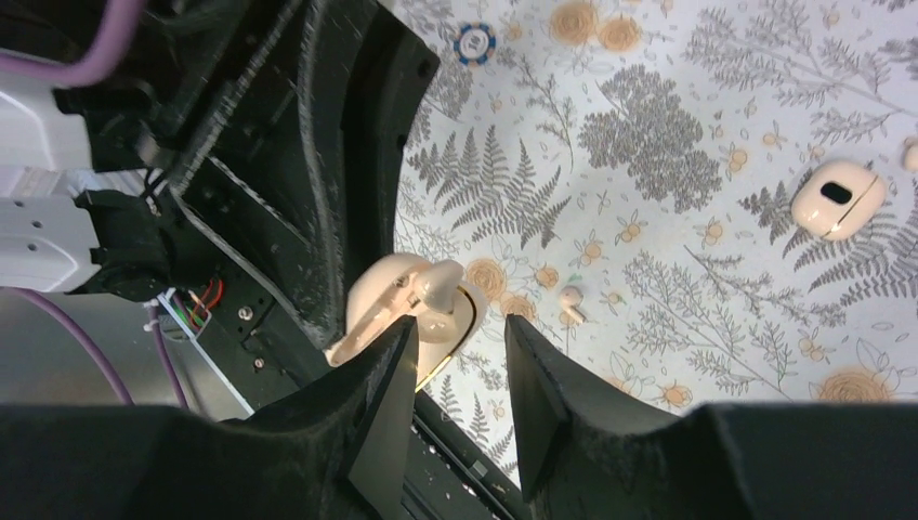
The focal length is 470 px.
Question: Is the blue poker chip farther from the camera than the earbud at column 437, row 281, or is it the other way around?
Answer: blue poker chip

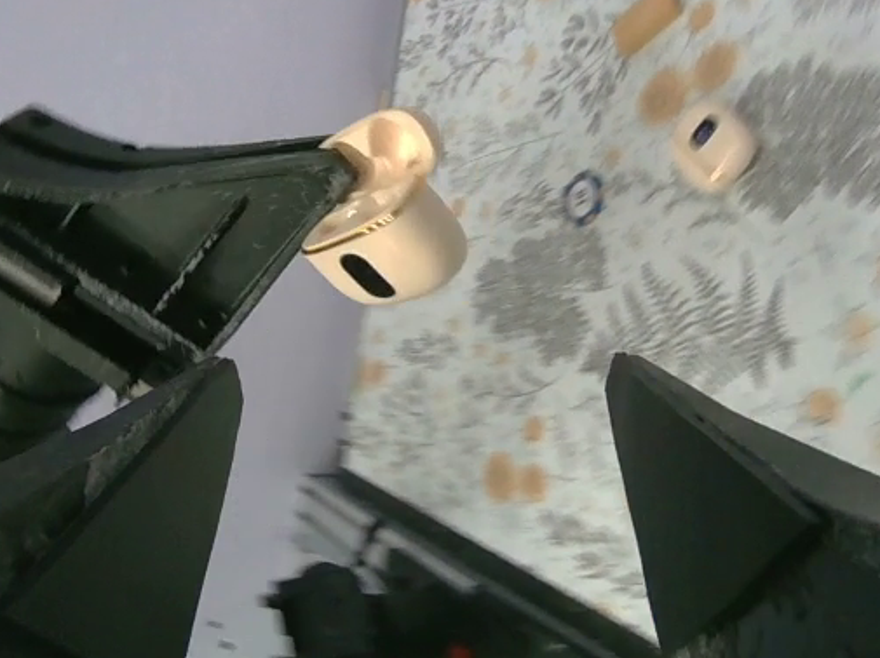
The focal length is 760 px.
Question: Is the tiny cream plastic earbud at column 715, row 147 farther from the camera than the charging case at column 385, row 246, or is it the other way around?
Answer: tiny cream plastic earbud

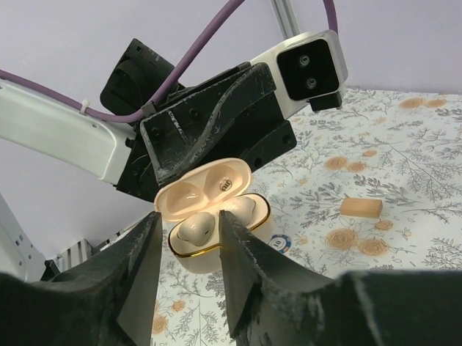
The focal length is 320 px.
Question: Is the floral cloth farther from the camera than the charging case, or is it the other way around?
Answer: floral cloth

